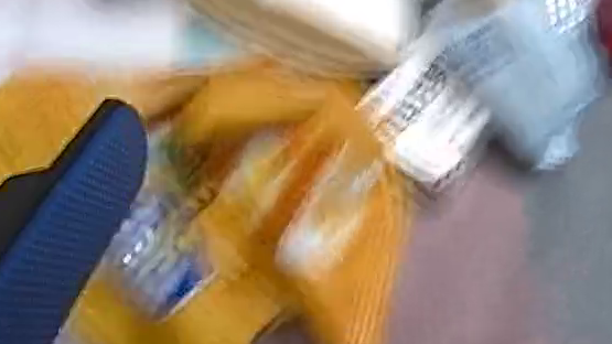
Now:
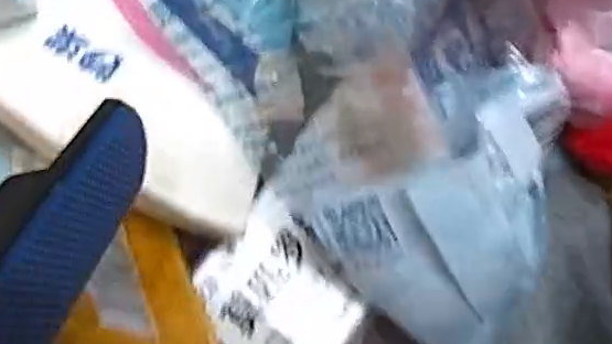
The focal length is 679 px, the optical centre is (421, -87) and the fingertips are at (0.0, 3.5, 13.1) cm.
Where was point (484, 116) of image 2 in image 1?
out of view
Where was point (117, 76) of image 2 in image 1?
out of view
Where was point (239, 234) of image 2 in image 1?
[401, 64]
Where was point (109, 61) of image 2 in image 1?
out of view
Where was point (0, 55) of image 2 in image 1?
out of view
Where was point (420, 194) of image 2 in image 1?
[517, 21]
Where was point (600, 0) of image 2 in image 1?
out of view
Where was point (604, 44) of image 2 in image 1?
out of view
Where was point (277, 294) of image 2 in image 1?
[427, 106]
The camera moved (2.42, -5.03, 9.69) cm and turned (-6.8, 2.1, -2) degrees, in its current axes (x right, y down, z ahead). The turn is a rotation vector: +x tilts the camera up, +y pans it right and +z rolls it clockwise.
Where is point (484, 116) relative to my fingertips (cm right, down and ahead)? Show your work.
Same point in image 1: out of view, so can't triangulate
Estimated depth ≈ 14.7 cm
Right of the camera = (x − centre x) × depth ÷ focal length = (484 − 421) × 14.7 ÷ 679 = 1.4 cm
Down from the camera = (y − centre y) × depth ÷ focal length = (116 − (-87)) × 14.7 ÷ 679 = 4.4 cm
From the fingertips = (right, down, depth) − fingertips = (1.4, 4.4, 14.7) − (0.0, 3.5, 13.1) = (1.4, 0.9, 1.6) cm
Between the fingers? maybe
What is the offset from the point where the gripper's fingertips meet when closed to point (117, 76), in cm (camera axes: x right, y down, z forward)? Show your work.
Same point in image 1: out of view, so can't triangulate
Estimated depth ≈ 14.5 cm
Right of the camera ≈ -7.2 cm
Down from the camera ≈ 3.8 cm
From the fingertips = (right, down, depth) − fingertips = (-7.2, 3.8, 14.5) − (0.0, 3.5, 13.1) = (-7.2, 0.3, 1.4) cm
Between the fingers? no
